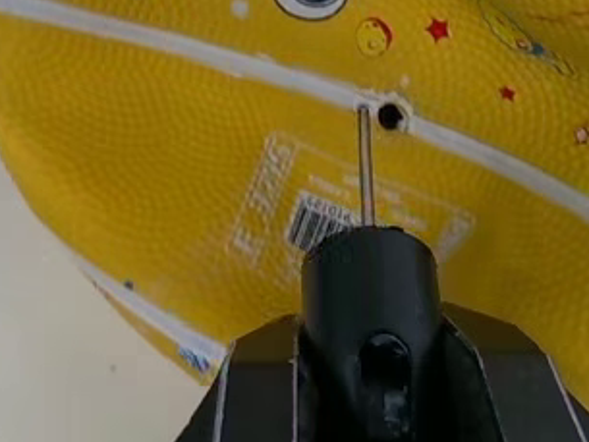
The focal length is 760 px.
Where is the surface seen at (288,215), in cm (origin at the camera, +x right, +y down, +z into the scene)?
(-0.1, -0.1, 16.6)

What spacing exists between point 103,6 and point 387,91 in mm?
61

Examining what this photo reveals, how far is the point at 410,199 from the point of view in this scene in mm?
163

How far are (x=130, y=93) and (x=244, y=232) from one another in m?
0.038

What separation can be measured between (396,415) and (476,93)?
3.59 inches

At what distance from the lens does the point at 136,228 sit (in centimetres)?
16.5

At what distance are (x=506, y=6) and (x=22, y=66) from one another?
0.097 meters

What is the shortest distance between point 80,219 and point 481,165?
8.6cm

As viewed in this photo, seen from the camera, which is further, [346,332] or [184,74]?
[184,74]

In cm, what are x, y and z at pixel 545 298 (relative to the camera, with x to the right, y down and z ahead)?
(4.8, 1.5, 14.3)

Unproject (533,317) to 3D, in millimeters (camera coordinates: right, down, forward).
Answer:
(46, 18, 144)

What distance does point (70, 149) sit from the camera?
0.163 meters

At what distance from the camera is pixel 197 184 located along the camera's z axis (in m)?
0.168

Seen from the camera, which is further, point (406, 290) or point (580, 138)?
point (580, 138)

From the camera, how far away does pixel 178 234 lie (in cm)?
16.6

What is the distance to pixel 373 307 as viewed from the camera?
0.280 ft

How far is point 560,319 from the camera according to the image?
0.463ft

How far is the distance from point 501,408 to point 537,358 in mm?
11

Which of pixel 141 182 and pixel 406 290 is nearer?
pixel 406 290

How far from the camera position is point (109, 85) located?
6.44 inches

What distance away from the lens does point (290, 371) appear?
8.0 cm
